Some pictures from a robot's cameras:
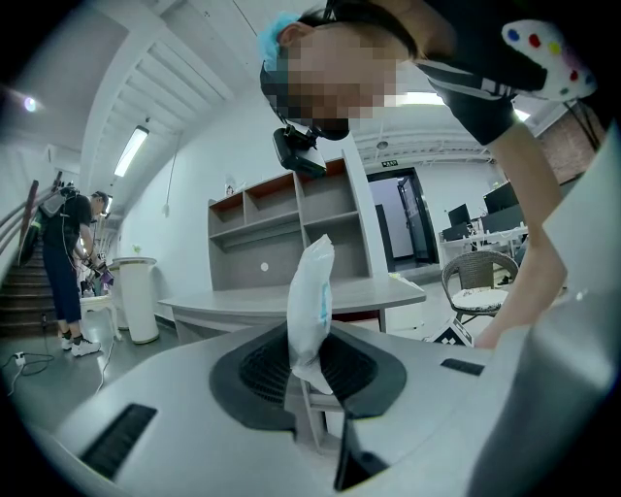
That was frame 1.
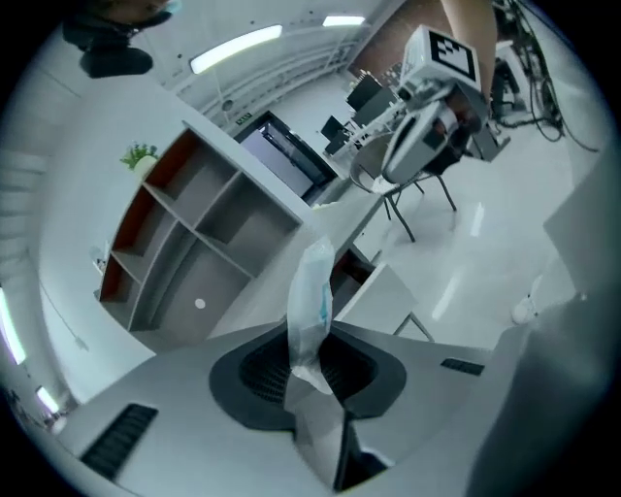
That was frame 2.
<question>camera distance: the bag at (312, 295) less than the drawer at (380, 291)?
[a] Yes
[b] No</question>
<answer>a</answer>
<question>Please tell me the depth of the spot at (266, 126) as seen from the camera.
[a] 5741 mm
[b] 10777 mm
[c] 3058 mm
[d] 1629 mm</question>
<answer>c</answer>
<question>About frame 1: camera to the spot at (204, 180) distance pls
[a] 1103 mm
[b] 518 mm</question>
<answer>a</answer>
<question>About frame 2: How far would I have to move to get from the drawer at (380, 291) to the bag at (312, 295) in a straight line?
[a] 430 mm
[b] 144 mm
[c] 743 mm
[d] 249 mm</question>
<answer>b</answer>
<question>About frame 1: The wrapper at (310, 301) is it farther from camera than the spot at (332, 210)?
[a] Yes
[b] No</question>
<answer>b</answer>
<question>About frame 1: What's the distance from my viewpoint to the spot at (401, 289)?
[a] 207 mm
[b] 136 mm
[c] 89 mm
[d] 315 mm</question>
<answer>d</answer>
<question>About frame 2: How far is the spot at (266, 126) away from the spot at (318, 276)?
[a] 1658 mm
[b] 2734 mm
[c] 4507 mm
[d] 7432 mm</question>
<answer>c</answer>
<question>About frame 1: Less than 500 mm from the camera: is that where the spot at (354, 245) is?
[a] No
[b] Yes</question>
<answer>a</answer>
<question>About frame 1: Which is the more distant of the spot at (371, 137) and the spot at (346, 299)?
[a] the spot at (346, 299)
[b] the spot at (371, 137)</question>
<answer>b</answer>
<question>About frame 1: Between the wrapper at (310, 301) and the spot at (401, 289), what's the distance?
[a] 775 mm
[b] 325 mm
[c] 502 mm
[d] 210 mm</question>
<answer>b</answer>
